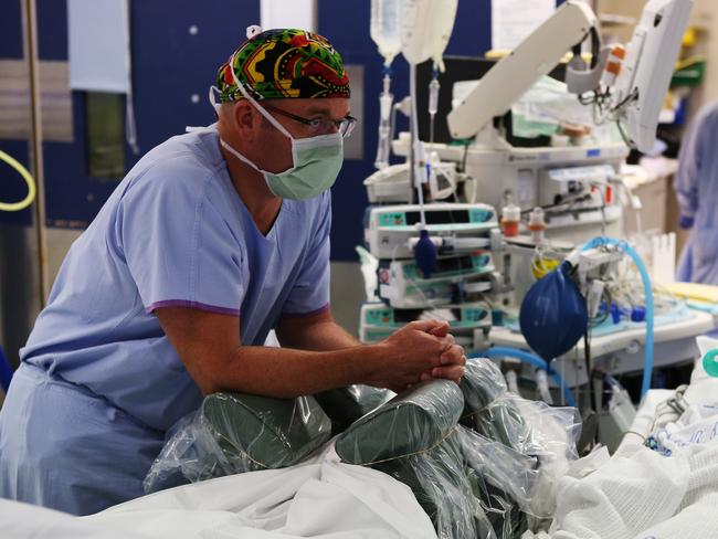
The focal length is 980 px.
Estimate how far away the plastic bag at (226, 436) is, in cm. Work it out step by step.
Edge pixels: (151, 465), (332, 430)
Actual span: about 30.1 cm
Span in the image = sqrt((332 - 151)^2 + (465 - 430)^2) = 184 px
Depth = focal length * actual span / span in the image = 980 * 30.1 / 184 = 160.3 cm
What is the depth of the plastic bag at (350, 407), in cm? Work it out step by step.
Edge pixels: (331, 428), (396, 394)
Actual span: about 13.7 cm
Span in the image = sqrt((396 - 331)^2 + (428 - 394)^2) = 73 px
Depth = focal length * actual span / span in the image = 980 * 13.7 / 73 = 183.9 cm
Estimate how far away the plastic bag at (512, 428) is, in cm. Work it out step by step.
Edge pixels: (466, 361), (557, 492)
Actual span: about 28.0 cm
Span in the image = sqrt((557 - 466)^2 + (492 - 361)^2) = 160 px
Depth = focal length * actual span / span in the image = 980 * 28.0 / 160 = 171.5 cm
